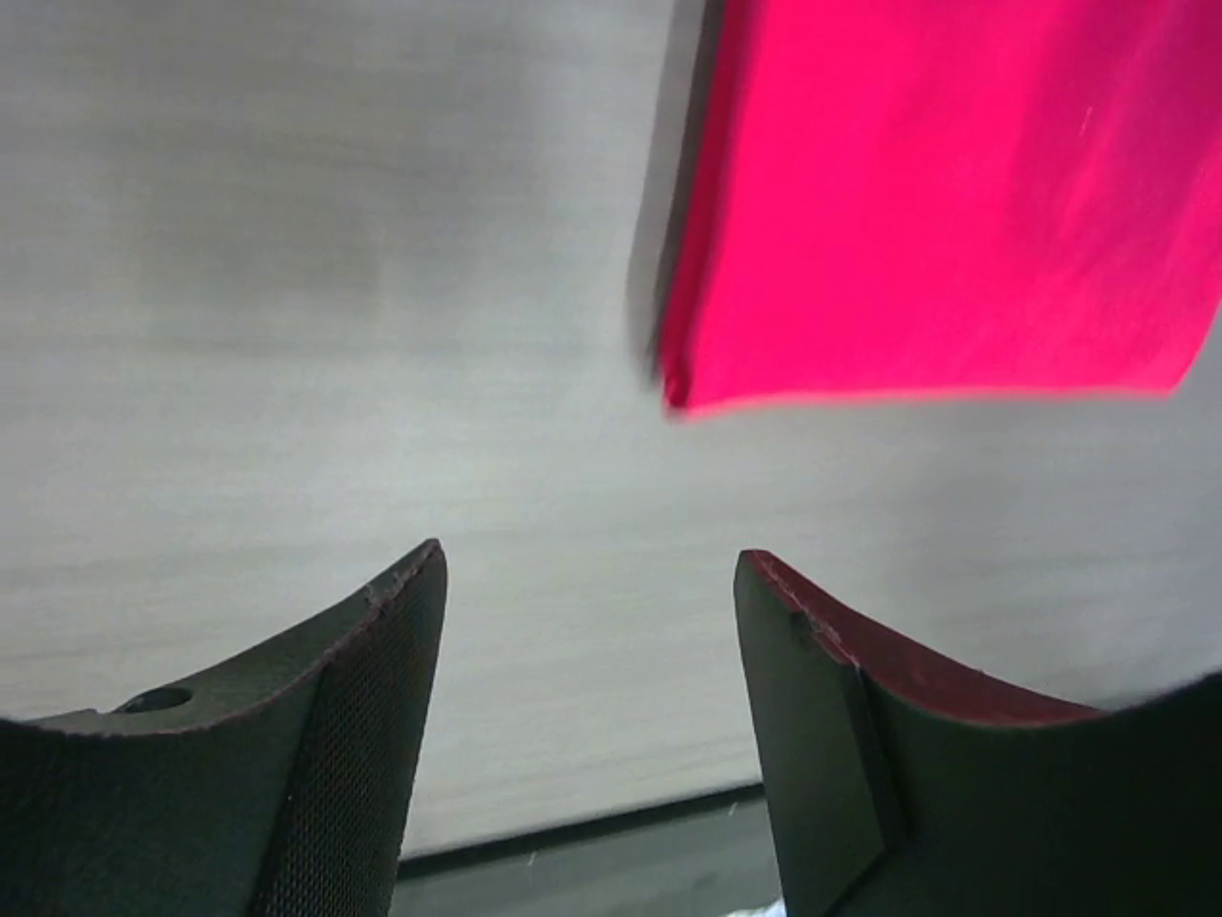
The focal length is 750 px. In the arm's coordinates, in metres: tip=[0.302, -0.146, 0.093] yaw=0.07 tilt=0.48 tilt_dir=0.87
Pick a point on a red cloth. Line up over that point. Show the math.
Red cloth: pixel (957, 195)
Where the gripper would land: (500, 387)
Offset right in the image ≈ 0.126 m
Offset up in the image ≈ 0.051 m
Image right, in the arm's axes = (cos(yaw), sin(yaw)) = (cos(0.07), sin(0.07)) = (0.998, 0.070)
Image up, in the arm's axes = (-sin(yaw), cos(yaw)) = (-0.070, 0.998)
Move = offset right × image right + offset up × image up = 0.126 × (0.998, 0.070) + 0.051 × (-0.070, 0.998) = (0.122, 0.060) m
Target = tip + move = (0.302, -0.146) + (0.122, 0.060) = (0.424, -0.086) m
Distance to move = √(0.122² + 0.060²) = 0.136 m
Lined up before the move (within 0.02 m)? 0.136 ≥ 0.02, so no
